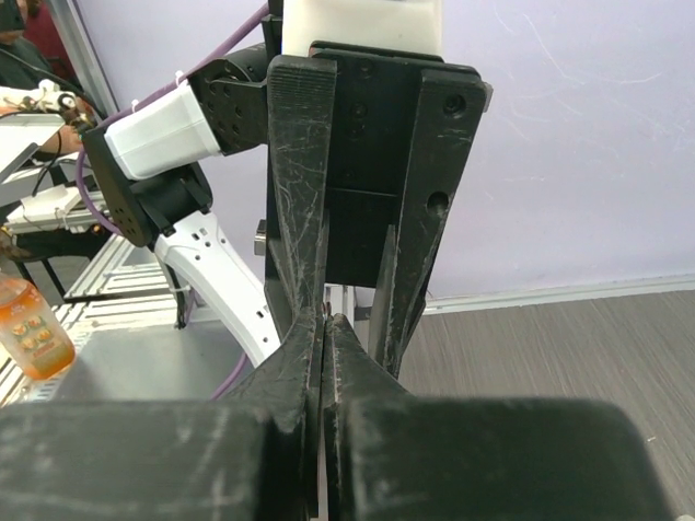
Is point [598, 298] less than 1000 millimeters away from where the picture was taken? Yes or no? Yes
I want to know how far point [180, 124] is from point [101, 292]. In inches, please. 27.4
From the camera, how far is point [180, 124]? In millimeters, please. 347
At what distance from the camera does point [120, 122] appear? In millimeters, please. 409
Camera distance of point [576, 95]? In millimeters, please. 645
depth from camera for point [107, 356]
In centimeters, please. 76.2
